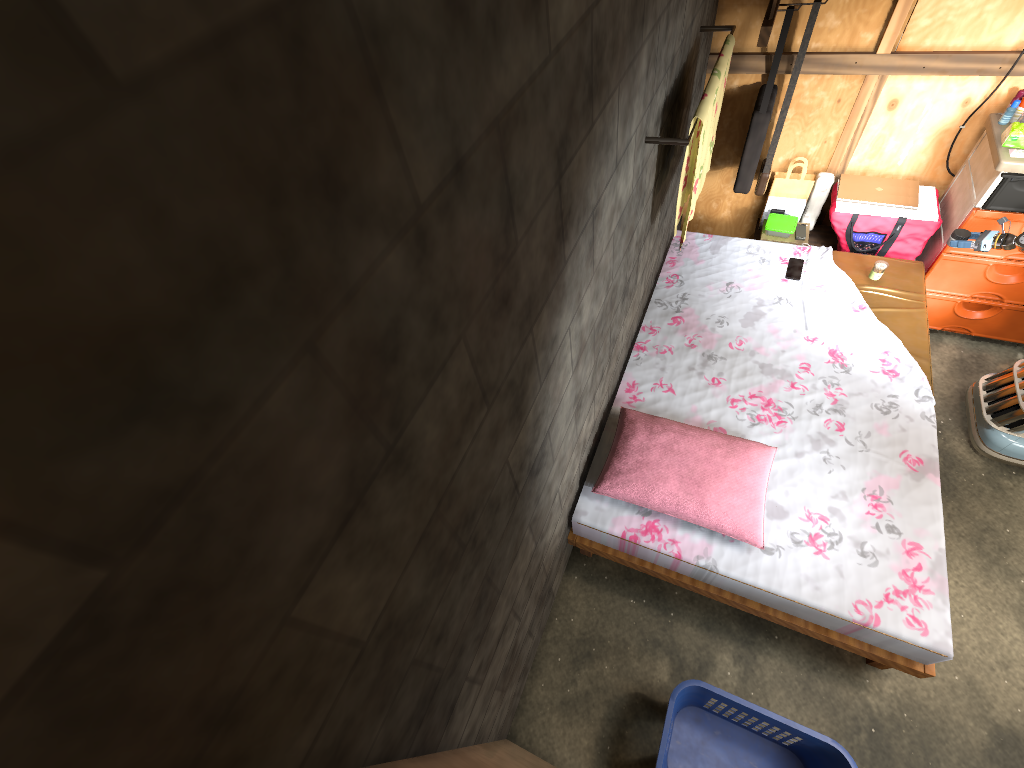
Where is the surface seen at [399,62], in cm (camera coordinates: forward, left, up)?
(42.0, 10.3, 29.4)

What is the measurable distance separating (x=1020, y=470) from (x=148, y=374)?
3190 mm

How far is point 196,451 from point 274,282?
0.450 feet

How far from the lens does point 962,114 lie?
2.168m

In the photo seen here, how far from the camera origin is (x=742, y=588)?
1.662 metres

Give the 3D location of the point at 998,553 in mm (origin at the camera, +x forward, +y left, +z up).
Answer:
(1945, -2058, -717)

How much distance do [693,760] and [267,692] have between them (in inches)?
74.07

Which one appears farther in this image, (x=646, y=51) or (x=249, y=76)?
(x=646, y=51)

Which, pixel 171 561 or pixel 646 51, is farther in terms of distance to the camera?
pixel 646 51

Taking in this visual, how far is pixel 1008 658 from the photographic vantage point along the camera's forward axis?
1.741 meters

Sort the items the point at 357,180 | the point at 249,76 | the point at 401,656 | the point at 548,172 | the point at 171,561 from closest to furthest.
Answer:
the point at 249,76
the point at 171,561
the point at 357,180
the point at 401,656
the point at 548,172

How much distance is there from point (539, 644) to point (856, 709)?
3.955 feet

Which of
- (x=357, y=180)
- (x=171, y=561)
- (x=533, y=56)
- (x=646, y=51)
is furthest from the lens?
(x=646, y=51)

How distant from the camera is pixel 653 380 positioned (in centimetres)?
215.2

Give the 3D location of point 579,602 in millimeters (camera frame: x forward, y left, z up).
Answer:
(2073, -304, -985)

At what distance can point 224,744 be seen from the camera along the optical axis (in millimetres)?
429

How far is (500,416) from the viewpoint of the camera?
88.1 centimetres

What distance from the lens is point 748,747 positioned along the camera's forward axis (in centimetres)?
170.0

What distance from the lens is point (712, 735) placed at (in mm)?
1734

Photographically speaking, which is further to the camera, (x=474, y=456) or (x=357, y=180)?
(x=474, y=456)

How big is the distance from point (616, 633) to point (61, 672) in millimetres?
2051

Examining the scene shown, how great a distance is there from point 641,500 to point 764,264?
1.582 m

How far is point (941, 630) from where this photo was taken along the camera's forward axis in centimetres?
144.4
